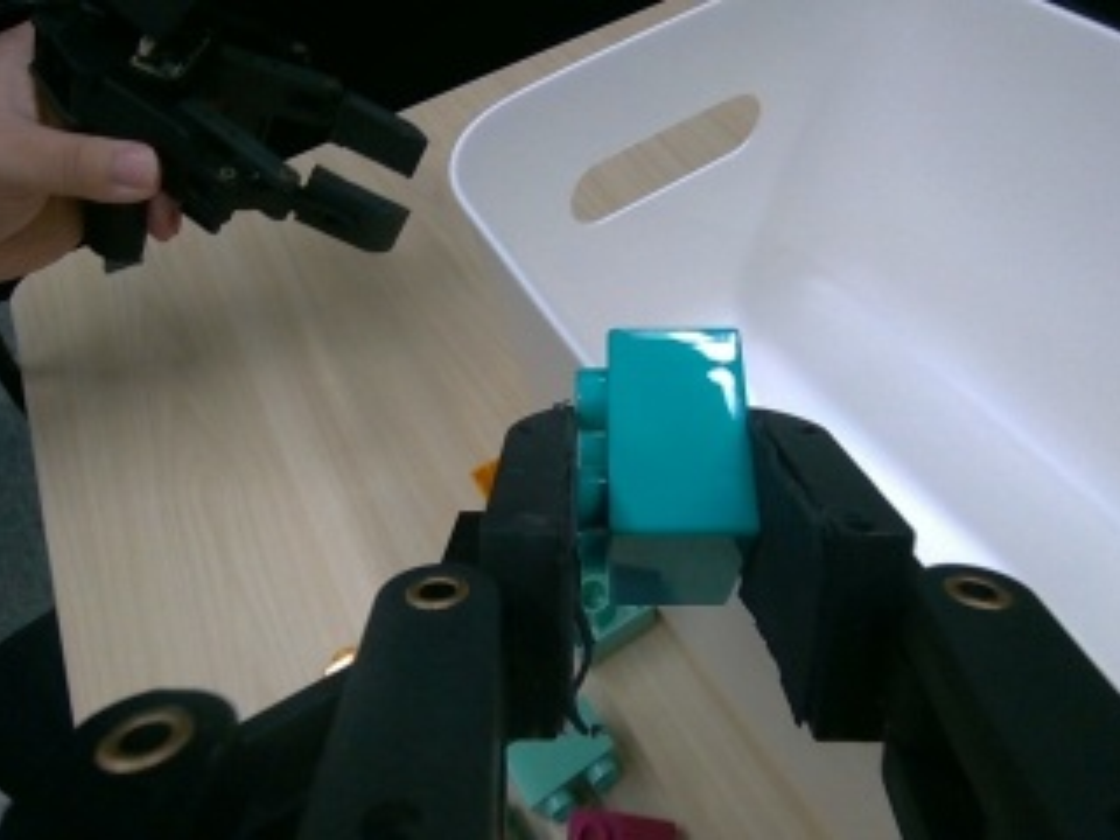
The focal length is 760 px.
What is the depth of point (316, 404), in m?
0.36
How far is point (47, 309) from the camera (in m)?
0.41
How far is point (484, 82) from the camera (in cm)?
49.4
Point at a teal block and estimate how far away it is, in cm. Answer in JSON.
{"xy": [565, 768], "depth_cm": 22.9}
